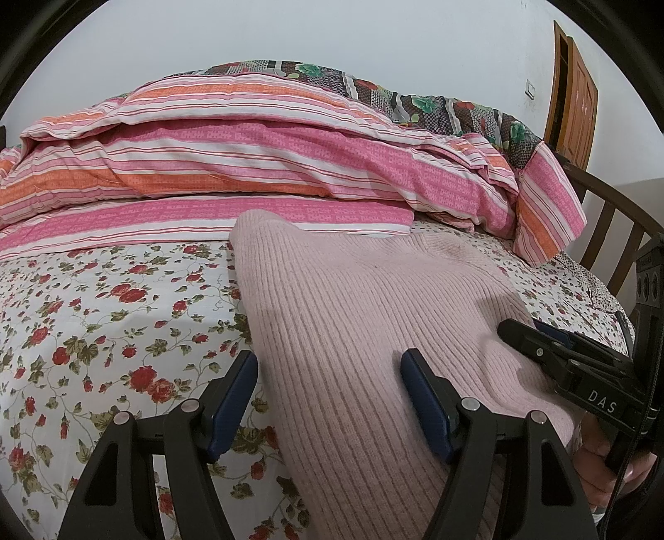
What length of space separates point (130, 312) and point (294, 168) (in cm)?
28.1

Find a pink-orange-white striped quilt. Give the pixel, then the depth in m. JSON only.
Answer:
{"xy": [270, 166], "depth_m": 0.321}

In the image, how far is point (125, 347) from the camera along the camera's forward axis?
0.13 meters

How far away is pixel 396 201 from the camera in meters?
0.43

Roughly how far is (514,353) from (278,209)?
0.31 m

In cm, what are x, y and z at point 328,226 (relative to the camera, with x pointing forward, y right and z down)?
(33.8, 0.1, -8.5)

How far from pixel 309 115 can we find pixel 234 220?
0.18m

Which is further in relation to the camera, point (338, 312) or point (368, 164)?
point (368, 164)

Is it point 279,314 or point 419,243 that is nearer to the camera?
point 279,314

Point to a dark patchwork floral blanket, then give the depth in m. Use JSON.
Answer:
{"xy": [415, 100], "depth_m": 0.459}

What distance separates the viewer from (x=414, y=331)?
5.24 inches

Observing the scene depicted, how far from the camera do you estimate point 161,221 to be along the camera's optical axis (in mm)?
267

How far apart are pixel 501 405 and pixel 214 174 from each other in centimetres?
38.5

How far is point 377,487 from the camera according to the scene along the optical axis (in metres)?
0.07

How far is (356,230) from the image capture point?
349 millimetres

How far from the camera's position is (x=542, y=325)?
15.6cm

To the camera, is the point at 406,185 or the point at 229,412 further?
the point at 406,185

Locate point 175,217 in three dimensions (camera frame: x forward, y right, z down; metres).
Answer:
(0.276, -0.195, -0.092)

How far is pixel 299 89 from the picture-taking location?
0.32m

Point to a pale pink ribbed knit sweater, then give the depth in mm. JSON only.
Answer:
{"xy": [353, 324], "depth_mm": 129}
